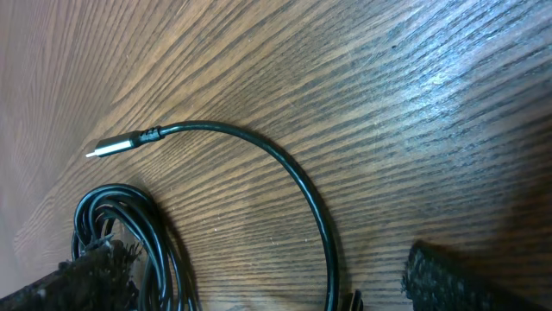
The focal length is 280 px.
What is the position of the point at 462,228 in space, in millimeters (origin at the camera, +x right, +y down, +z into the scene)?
(59, 23, 86)

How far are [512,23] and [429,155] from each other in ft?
0.131

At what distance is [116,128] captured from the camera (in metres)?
0.223

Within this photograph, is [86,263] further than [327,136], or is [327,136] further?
[327,136]

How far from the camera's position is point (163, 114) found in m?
0.177

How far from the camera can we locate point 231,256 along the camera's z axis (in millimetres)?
159

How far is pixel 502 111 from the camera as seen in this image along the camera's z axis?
0.076m

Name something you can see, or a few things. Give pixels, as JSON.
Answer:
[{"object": "loose cable", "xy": [329, 258]}]

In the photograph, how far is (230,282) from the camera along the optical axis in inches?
6.47

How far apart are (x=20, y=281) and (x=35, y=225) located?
368 mm

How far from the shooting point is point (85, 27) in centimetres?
22.4

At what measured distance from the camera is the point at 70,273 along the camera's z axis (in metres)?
0.067

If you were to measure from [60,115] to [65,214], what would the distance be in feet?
0.447

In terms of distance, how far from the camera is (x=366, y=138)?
0.100 m

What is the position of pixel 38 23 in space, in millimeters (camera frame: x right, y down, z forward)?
(-247, -137, 292)

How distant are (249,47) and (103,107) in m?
0.168

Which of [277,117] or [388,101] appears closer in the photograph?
[388,101]

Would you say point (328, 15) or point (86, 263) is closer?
point (86, 263)
